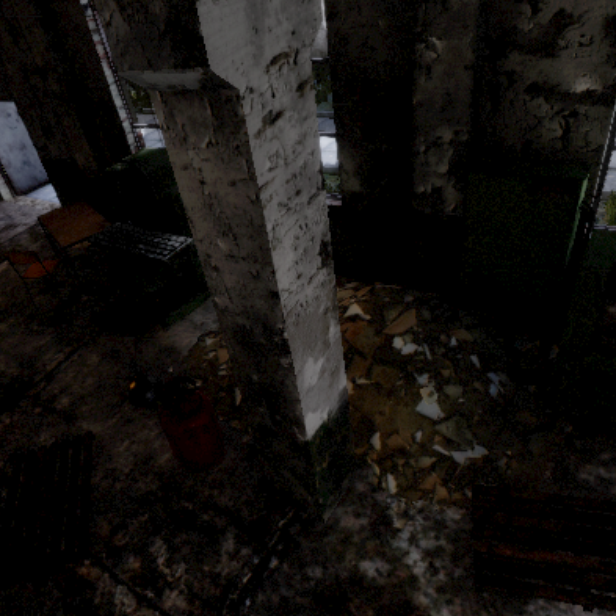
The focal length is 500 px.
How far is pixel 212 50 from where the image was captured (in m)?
1.89

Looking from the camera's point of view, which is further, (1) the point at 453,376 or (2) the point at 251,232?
(1) the point at 453,376

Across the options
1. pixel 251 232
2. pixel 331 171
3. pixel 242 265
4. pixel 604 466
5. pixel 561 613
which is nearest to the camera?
pixel 251 232

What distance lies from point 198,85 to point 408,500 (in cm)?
342

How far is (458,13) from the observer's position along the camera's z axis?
14.1 ft

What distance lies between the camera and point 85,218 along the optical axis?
7640 millimetres

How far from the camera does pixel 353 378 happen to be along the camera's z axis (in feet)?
15.6

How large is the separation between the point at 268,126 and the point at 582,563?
137 inches

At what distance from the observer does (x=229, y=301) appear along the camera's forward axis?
2.94 metres

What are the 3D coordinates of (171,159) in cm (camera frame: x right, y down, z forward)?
(-70, -74, 251)

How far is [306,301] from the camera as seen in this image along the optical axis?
292 centimetres

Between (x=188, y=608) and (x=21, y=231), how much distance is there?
8.70 meters

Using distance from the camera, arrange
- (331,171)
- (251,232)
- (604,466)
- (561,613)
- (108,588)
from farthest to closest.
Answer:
(331,171) → (604,466) → (108,588) → (561,613) → (251,232)

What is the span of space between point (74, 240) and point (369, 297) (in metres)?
4.47

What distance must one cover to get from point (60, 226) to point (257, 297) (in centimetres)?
608

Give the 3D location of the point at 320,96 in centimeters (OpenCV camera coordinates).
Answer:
(25, -563, 1381)

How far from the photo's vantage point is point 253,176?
2.29m

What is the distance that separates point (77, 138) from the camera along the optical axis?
7965 mm

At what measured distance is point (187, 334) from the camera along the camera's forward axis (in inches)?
246

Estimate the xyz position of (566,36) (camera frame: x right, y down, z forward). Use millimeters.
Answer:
(1991, -2108, 4230)

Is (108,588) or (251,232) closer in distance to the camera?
(251,232)

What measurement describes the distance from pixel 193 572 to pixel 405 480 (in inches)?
73.8
